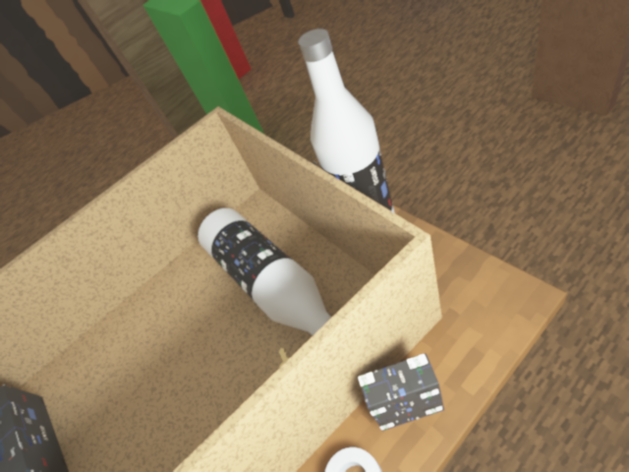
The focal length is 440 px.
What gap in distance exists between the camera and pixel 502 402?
1.267 m

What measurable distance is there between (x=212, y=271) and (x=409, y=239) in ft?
1.195

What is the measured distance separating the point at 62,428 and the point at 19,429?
0.067m

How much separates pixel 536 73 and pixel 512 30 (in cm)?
58.3

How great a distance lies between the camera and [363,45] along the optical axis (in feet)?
8.631

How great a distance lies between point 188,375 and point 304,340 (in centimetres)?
16.5

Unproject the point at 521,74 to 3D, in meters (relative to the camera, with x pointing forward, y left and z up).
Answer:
(2.079, -0.977, 0.764)

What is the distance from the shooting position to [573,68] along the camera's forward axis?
173.6 cm

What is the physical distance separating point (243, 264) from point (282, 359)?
0.133m

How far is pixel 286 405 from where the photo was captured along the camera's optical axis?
394 mm

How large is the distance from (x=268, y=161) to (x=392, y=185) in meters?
1.342

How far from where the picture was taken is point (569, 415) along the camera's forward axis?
1.201 m

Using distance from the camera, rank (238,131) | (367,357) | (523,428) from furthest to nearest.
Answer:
(523,428)
(238,131)
(367,357)

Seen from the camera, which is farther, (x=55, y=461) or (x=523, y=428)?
(x=523, y=428)

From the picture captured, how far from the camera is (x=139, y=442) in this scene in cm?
55.1

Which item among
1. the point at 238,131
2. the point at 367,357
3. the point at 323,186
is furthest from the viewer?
the point at 238,131

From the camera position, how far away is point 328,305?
59.1 centimetres

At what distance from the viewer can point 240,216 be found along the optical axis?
0.659 meters

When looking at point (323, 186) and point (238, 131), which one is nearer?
point (323, 186)

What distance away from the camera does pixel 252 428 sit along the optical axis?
374 mm

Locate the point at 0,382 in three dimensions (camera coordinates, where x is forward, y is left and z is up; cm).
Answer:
(63.8, 45.5, -21.2)

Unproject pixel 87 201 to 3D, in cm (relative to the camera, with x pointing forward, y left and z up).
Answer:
(248.6, 128.0, 19.7)
